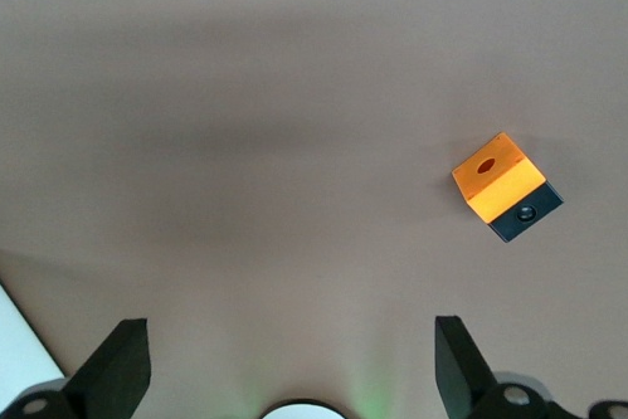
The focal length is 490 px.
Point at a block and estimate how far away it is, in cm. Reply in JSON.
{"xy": [501, 183], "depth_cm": 46.3}
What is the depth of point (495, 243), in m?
0.571
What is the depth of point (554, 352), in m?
0.627
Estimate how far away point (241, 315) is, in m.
0.622
